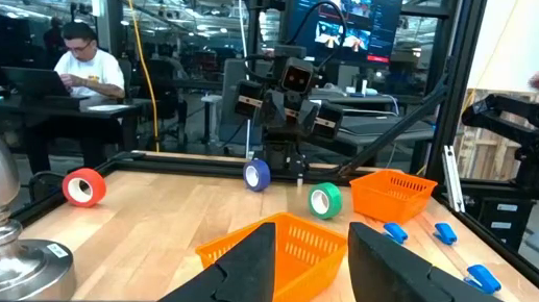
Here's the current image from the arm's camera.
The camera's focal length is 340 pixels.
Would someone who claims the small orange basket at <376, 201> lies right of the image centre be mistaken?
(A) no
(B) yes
(A) no
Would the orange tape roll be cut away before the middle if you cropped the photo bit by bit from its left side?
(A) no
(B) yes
(B) yes
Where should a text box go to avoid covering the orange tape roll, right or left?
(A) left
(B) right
(B) right
